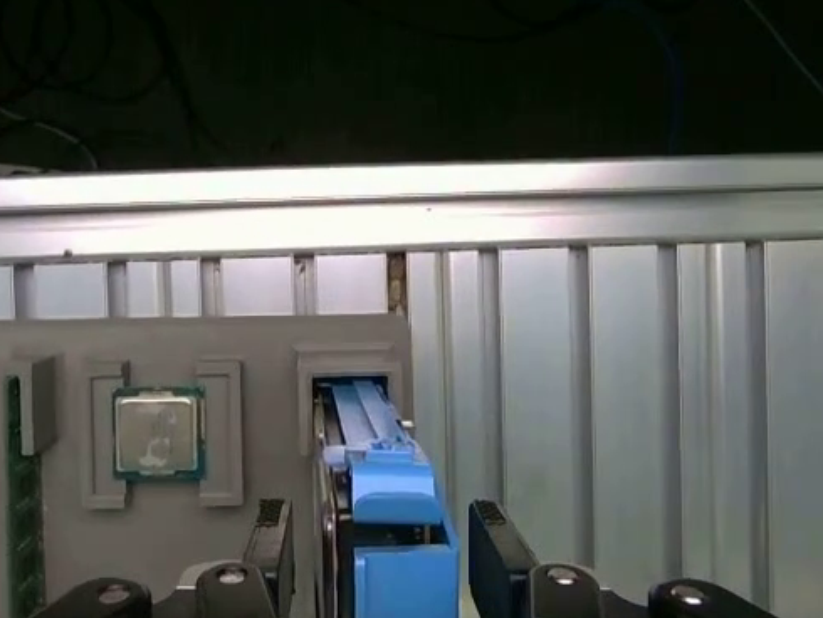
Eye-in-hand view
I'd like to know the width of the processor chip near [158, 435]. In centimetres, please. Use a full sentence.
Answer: The processor chip near [158, 435] has a width of 3.5 cm.
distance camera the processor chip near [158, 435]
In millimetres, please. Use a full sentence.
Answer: The range from the camera to the processor chip near [158, 435] is 261 mm.
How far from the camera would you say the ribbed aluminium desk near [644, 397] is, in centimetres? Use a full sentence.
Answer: The depth of the ribbed aluminium desk near [644, 397] is 28.8 cm.
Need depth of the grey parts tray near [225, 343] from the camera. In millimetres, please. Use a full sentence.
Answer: Along the camera's viewing axis, the grey parts tray near [225, 343] is 273 mm out.
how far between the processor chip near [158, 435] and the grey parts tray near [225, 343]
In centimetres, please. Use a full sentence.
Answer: The processor chip near [158, 435] and the grey parts tray near [225, 343] sit about 4.4 cm from each other.
